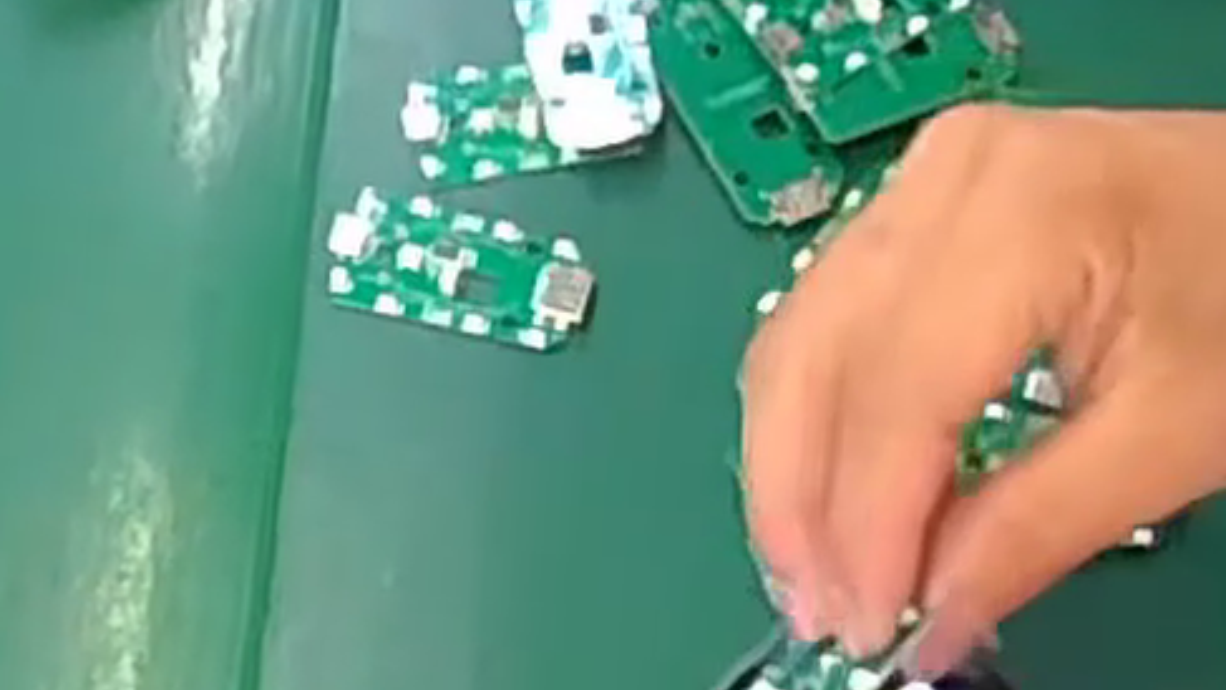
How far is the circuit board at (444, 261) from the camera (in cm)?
46.6
